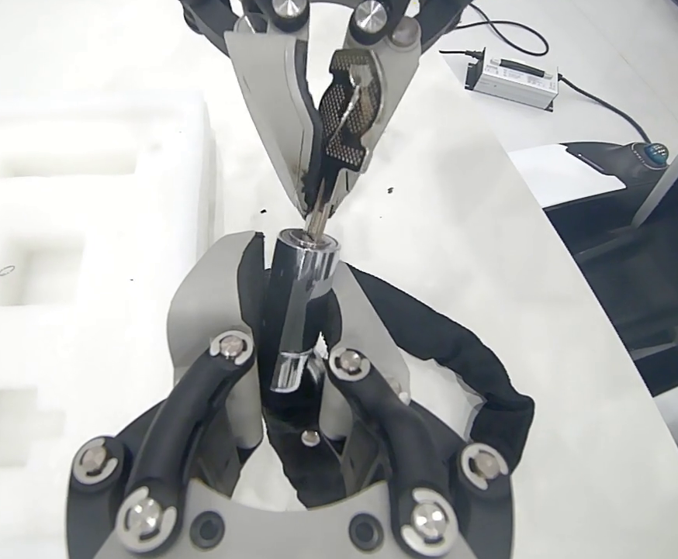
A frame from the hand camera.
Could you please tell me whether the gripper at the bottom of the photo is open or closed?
Closed around an object

camera to pixel [540, 255] distance pls
(in cm) Return JSON.
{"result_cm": 31.6}

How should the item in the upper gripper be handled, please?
Hold the key firmly by its patterned head and keep it lined up with the cylinder, without bending or forcing it.

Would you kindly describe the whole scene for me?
Two grippers face each other over a white surface, the lower one holding a black and chrome cylinder and the upper one holding a key at its end. A black fabric-covered strap curves away to the right of the lower gripper, and a white block with recesses lies on the left. In the upper right background there is a grey box with cables, near some dark equipment.

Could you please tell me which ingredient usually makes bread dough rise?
Yeast

